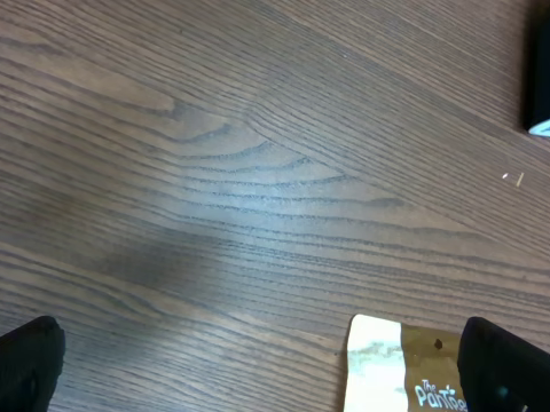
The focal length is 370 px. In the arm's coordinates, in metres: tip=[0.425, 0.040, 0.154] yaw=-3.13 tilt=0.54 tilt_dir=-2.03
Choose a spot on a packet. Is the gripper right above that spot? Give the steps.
Packet: pixel (401, 355)
Where the gripper would land: (192, 259)
Error right in the picture ≈ 0.156 m
Error up in the picture ≈ -0.075 m
Picture right, in the arm's axes = (cos(yaw), sin(yaw)) = (cos(-3.13), sin(-3.13)) = (-1.000, -0.012)
Picture up, in the arm's axes = (-sin(yaw), cos(yaw)) = (0.012, -1.000)
Move = error right × picture right + error up × picture up = 0.156 × (-1.000, -0.012) + (-0.075) × (0.012, -1.000) = (-0.157, 0.073) m
Goal = tip + move = (0.425, 0.040) + (-0.157, 0.073) = (0.268, 0.113) m
Distance to move = √((-0.157)² + 0.073²) = 0.173 m
Lined up (within 0.02 m)? 0.173 ≥ 0.02, so no
